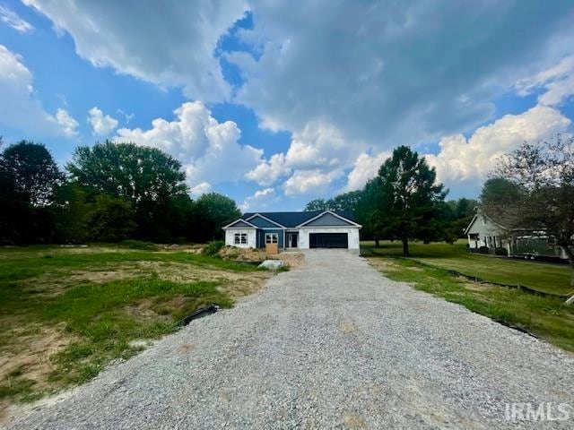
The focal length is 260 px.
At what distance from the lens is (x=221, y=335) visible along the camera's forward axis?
5.61 metres

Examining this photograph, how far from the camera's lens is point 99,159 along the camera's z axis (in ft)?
148

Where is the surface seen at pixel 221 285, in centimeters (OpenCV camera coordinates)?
(-263, 285, 1053)

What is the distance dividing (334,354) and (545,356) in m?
3.74

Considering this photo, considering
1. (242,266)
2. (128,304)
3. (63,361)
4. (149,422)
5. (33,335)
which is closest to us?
(149,422)

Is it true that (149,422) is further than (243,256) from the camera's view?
No

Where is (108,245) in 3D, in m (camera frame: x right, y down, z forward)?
(-21.40, 3.59, 31.12)

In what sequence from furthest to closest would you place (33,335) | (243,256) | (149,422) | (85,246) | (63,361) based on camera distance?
1. (85,246)
2. (243,256)
3. (33,335)
4. (63,361)
5. (149,422)

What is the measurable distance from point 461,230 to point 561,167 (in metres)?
33.8

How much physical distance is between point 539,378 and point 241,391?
14.5ft

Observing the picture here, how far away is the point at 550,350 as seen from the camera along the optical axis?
192 inches

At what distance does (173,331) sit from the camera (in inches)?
237

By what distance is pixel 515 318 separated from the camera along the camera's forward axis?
670cm

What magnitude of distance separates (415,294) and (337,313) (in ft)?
13.2

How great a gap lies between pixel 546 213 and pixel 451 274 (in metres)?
4.87

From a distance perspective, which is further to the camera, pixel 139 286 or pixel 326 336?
pixel 139 286

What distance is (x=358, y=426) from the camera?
283 cm

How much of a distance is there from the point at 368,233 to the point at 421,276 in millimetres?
18088

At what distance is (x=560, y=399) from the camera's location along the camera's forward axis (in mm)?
3395

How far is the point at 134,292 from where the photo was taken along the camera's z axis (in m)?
8.62

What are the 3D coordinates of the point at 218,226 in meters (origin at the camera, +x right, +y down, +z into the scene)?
(-13.13, 2.15, 49.81)

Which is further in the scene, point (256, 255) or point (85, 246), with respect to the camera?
point (85, 246)

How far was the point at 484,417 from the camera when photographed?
302 cm
